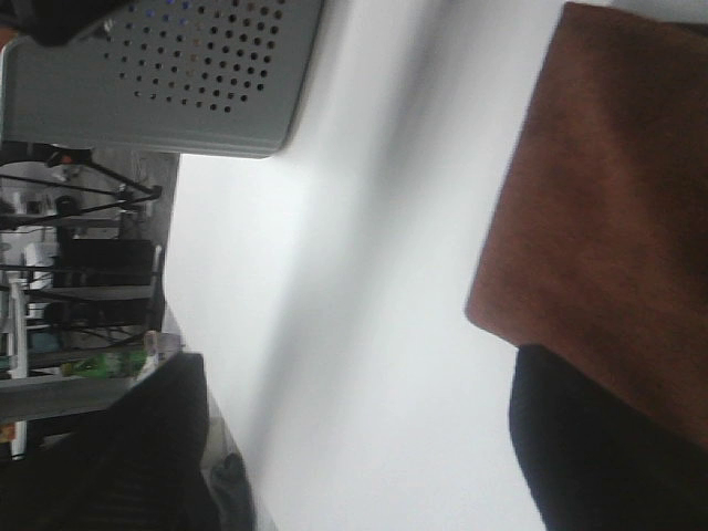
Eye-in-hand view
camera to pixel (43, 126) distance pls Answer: 13.0 in
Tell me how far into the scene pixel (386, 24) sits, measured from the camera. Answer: 12.8 in
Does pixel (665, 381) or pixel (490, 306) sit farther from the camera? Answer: pixel (490, 306)
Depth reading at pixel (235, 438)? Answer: 19.6 in
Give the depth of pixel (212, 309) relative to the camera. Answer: 21.5 in
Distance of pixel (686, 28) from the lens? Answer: 7.4 in
